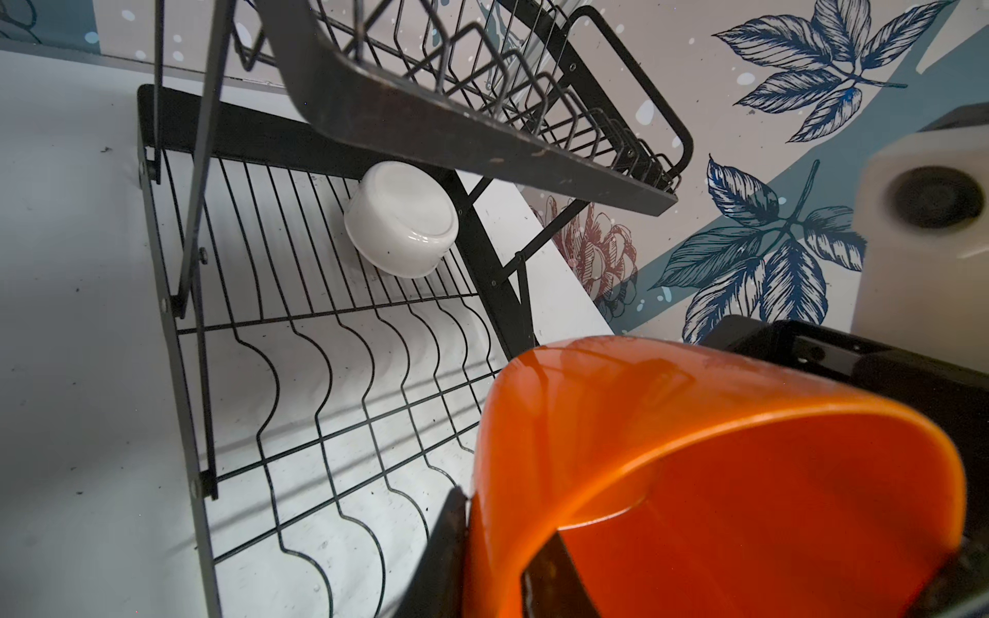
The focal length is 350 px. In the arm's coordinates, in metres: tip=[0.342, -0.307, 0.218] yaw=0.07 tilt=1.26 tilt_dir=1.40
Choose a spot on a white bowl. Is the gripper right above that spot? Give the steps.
White bowl: at (399, 215)
Going straight down, the gripper lands at: (489, 501)
Gap right in the image ≈ -0.012 m
Gap up in the image ≈ 0.240 m
Image right, in the arm's axes = (cos(yaw), sin(yaw)) = (cos(0.07), sin(0.07)) = (0.998, 0.070)
Image up, in the arm's axes = (-sin(yaw), cos(yaw)) = (-0.070, 0.998)
Move = gap right · image right + gap up · image up = -0.012 · (0.998, 0.070) + 0.240 · (-0.070, 0.998) = (-0.029, 0.239) m
New position = tip + move = (0.342, -0.307) + (-0.029, 0.239) = (0.313, -0.068) m
Length of the move = √((-0.029)² + 0.239²) = 0.241 m
Lined up (within 0.02 m)? 0.241 ≥ 0.02, so no
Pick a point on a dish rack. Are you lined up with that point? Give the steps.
Dish rack: at (317, 447)
Going straight down, the gripper lands at: (489, 501)
Gap right in the image ≈ -0.009 m
Gap up in the image ≈ 0.069 m
Image right, in the arm's axes = (cos(yaw), sin(yaw)) = (cos(0.07), sin(0.07)) = (0.998, 0.070)
Image up, in the arm's axes = (-sin(yaw), cos(yaw)) = (-0.070, 0.998)
Move = gap right · image right + gap up · image up = -0.009 · (0.998, 0.070) + 0.069 · (-0.070, 0.998) = (-0.014, 0.068) m
New position = tip + move = (0.342, -0.307) + (-0.014, 0.068) = (0.328, -0.239) m
Length of the move = √((-0.014)² + 0.068²) = 0.069 m
Lined up (within 0.02 m)? 0.069 ≥ 0.02, so no
